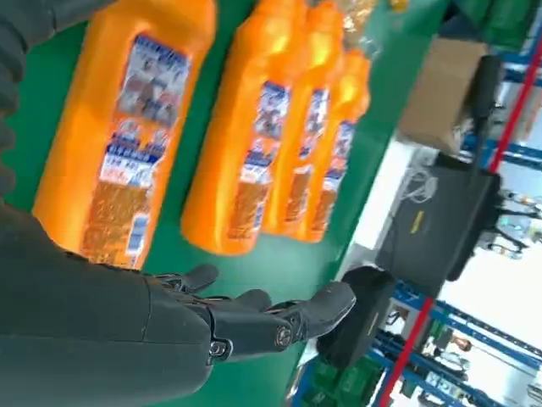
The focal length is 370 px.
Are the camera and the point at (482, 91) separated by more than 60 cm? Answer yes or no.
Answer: yes
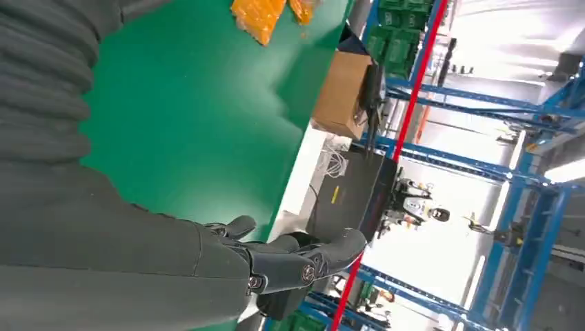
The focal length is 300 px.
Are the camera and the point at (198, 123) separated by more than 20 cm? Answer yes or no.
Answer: yes
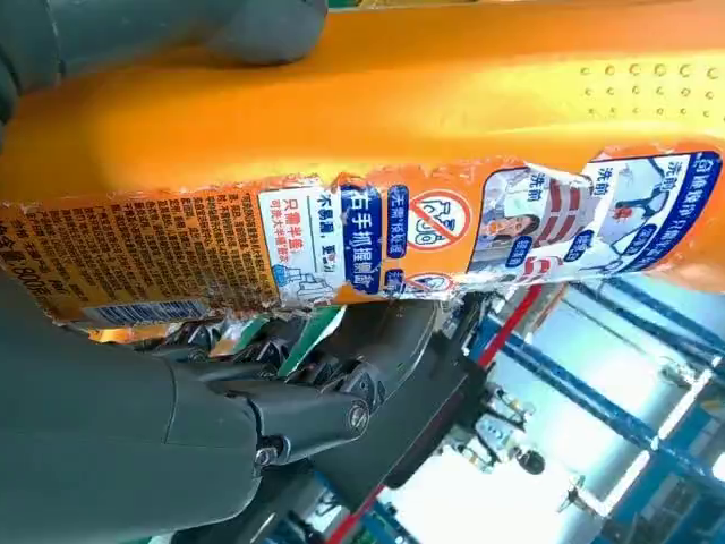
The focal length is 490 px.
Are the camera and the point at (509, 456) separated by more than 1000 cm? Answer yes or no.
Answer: no
